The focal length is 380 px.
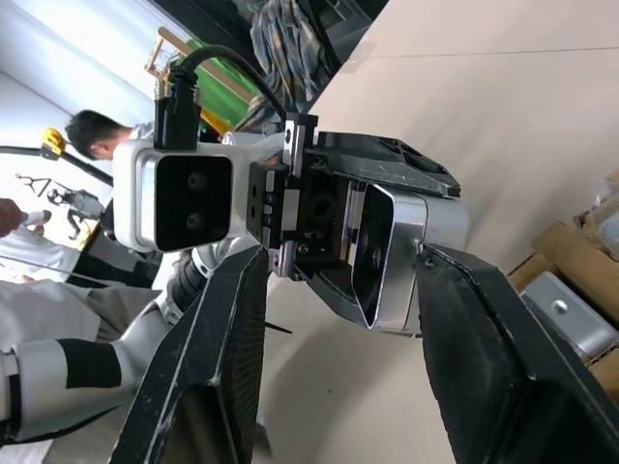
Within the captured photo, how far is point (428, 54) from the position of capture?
0.41m

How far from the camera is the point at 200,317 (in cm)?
6.7

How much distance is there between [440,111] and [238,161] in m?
0.24

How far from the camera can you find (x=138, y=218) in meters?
0.15

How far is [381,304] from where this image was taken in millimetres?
105

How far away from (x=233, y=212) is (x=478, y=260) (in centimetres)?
11.4

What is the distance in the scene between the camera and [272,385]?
12.94 inches

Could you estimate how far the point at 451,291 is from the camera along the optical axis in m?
0.07

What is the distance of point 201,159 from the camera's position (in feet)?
0.50

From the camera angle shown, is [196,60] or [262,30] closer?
[196,60]

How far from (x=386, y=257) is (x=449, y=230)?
0.059ft

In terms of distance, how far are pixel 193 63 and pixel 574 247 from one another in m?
0.17

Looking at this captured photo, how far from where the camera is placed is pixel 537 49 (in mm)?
290

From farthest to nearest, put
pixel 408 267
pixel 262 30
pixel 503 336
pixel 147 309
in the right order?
pixel 262 30 → pixel 147 309 → pixel 408 267 → pixel 503 336

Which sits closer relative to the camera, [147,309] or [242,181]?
[242,181]

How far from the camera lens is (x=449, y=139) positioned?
31.5cm

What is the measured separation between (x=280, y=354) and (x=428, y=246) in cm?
27.7

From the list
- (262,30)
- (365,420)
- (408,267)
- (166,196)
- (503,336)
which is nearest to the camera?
(503,336)

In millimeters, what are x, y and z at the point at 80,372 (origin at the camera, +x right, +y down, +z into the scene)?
(-176, 111, 298)

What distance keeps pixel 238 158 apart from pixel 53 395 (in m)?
0.25

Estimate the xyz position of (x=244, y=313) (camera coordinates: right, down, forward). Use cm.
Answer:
(-1.1, 1.5, 7.0)

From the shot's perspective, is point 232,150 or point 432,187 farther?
point 232,150

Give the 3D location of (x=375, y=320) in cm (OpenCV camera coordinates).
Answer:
(2.0, 2.5, 10.6)
